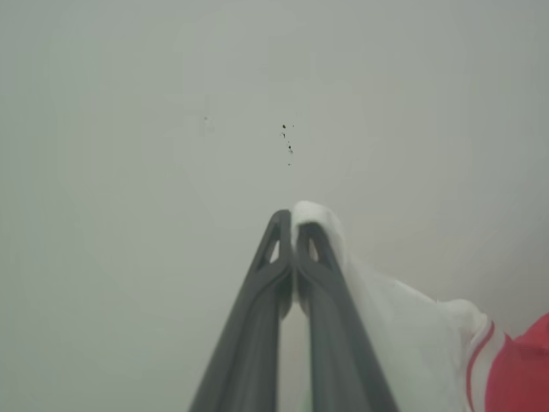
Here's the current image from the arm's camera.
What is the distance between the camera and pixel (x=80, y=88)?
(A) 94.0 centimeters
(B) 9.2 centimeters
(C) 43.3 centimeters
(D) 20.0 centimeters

(C)

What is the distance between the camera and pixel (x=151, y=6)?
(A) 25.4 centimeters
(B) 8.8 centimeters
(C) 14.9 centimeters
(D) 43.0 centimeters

(D)

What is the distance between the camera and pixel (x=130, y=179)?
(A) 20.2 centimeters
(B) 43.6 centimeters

(B)

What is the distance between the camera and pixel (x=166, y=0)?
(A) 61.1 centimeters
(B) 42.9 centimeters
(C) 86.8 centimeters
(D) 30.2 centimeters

(B)

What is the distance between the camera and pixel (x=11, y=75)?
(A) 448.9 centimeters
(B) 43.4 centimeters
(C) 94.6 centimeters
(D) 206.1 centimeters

(B)

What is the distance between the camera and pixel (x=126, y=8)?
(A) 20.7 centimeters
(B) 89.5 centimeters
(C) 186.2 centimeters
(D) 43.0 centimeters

(D)

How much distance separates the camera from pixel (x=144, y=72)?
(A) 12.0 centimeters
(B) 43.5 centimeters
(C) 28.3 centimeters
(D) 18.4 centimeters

(B)

